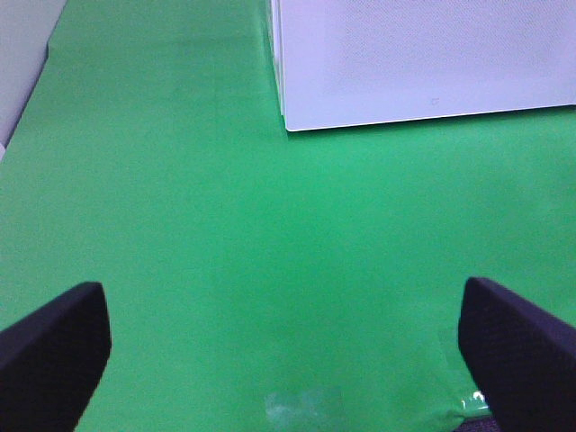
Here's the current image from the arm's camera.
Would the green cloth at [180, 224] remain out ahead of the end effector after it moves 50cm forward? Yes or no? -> No
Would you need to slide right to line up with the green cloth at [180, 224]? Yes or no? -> No
